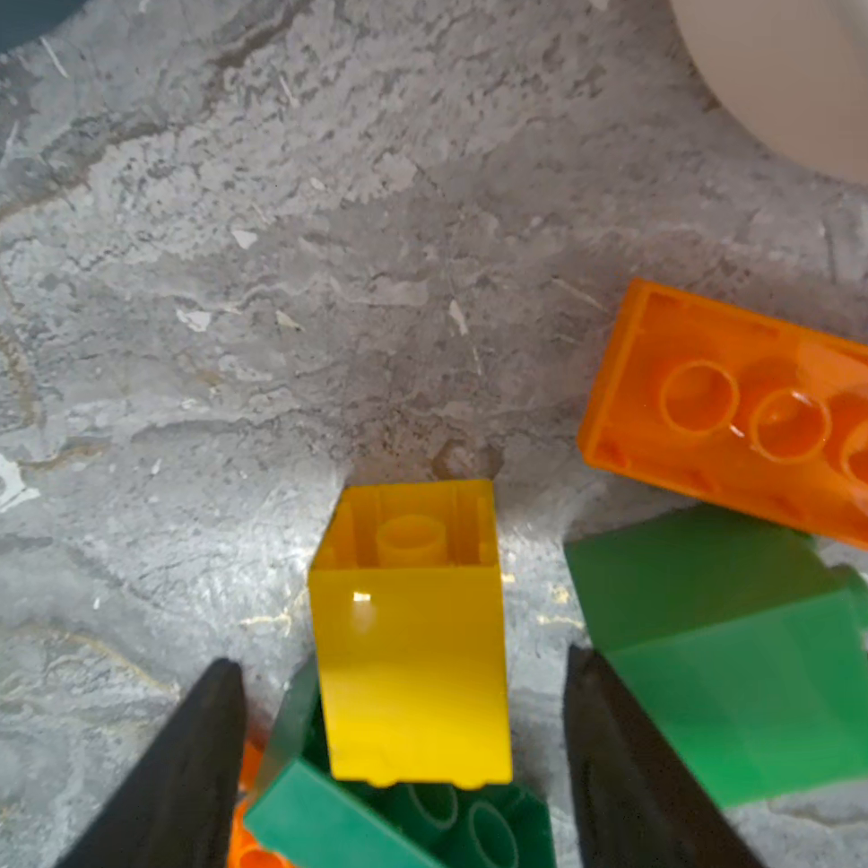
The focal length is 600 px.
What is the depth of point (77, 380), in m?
0.131
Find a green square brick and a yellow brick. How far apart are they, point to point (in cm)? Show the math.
Green square brick: pixel (740, 658), depth ≈ 9.3 cm
Yellow brick: pixel (411, 637), depth ≈ 9.1 cm
Difference in the image plane ≈ 5.2 cm
Depth difference = 9.3 - 9.1 = 0.2 cm
Total distance = √(difference in the image plane² + depth difference²) = √(5.2² + 0.2²) = 5.2 cm
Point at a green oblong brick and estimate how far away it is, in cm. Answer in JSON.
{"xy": [394, 835], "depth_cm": 10.8}
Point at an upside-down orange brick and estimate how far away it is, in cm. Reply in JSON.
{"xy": [796, 425], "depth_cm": 10.5}
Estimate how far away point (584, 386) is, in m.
0.119
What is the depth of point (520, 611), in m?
0.131
